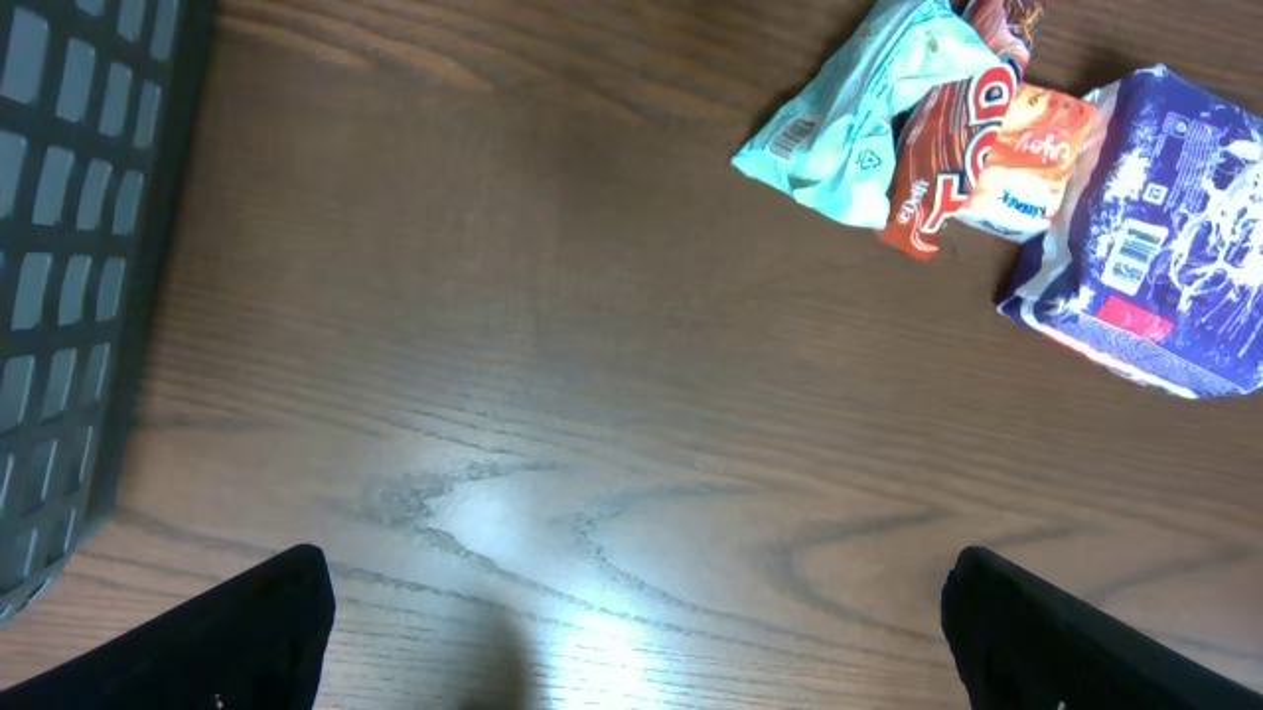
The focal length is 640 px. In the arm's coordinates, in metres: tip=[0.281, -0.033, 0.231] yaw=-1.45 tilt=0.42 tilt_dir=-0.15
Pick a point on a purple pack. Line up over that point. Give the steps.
Purple pack: pixel (1137, 279)
Spot straight below the gripper: (578, 394)
Gap right in the picture: about 0.267 m
Gap up in the picture: about 0.063 m
Picture right, in the arm's axes = (cos(yaw), sin(yaw)) = (cos(-1.45), sin(-1.45)) = (0.121, -0.993)
Picture up, in the arm's axes = (-sin(yaw), cos(yaw)) = (0.993, 0.121)
Move = gap right * picture right + gap up * picture up = 0.267 * (0.121, -0.993) + 0.063 * (0.993, 0.121) = (0.095, -0.258) m
Goal = tip + move = (0.281, -0.033) + (0.095, -0.258) = (0.376, -0.291) m
Length of the move = sqrt(0.095^2 + (-0.258)^2) = 0.275 m
Lined up before moving (within 0.02 m)? 0.275 >= 0.02, so no
